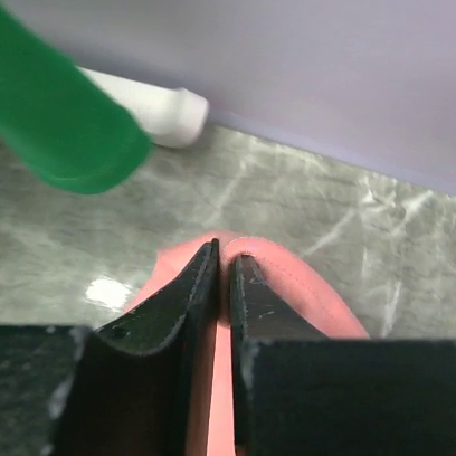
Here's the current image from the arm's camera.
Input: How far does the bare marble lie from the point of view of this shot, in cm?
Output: 25.5cm
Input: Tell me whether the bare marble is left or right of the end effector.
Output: Left
